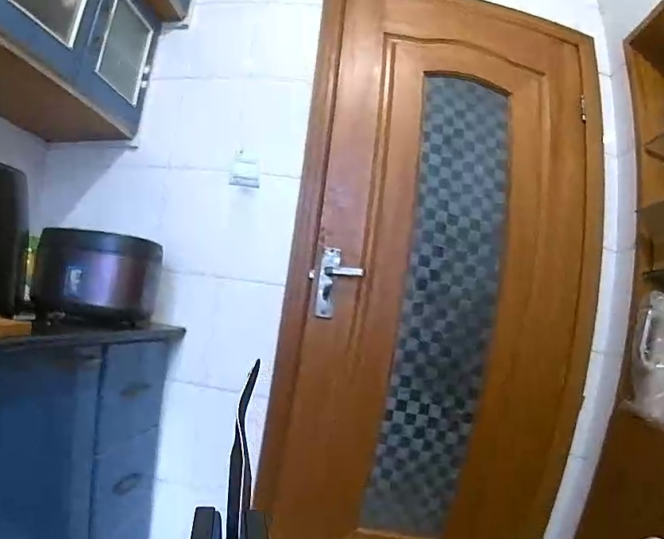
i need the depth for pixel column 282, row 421 about 1.23 m
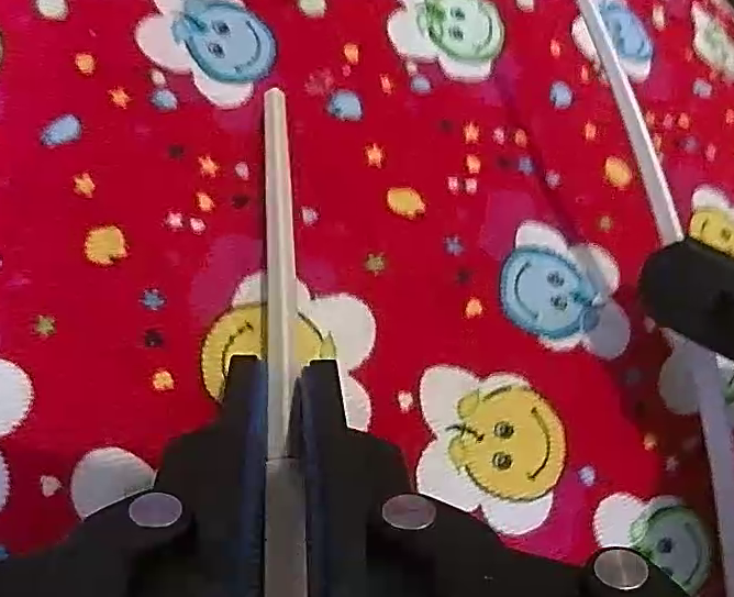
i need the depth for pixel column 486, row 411 about 0.15 m
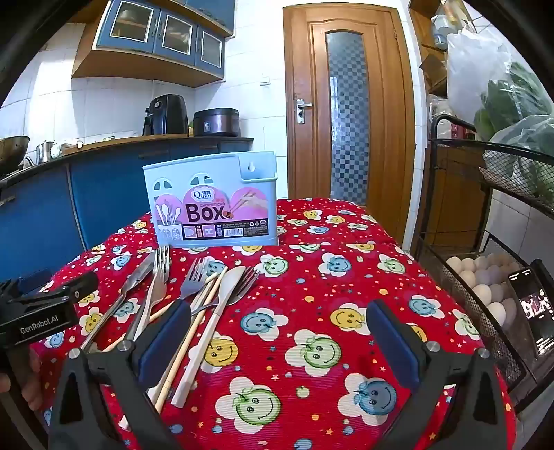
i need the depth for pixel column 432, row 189 about 0.36 m
